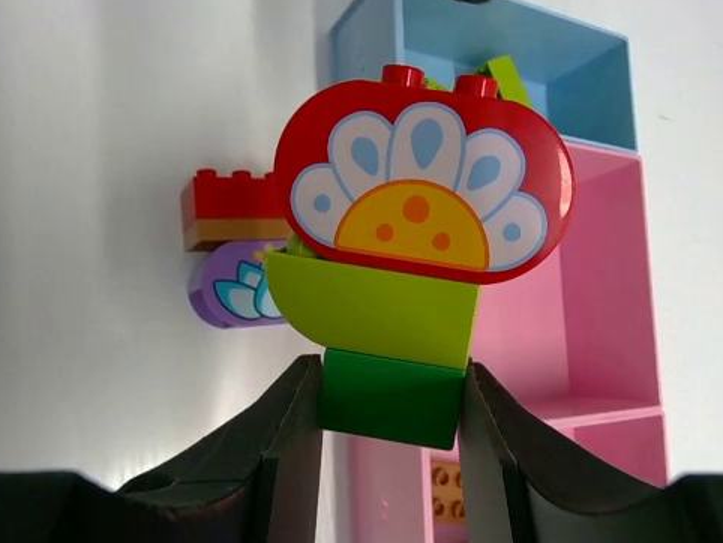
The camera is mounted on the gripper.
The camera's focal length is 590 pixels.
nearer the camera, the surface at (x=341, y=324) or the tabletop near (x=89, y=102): the surface at (x=341, y=324)
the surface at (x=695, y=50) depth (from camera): 50.7 cm
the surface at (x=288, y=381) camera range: 12.4 cm
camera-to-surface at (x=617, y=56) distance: 35.3 cm
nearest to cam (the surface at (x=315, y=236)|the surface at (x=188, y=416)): the surface at (x=315, y=236)
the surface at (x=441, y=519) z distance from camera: 31.4 cm
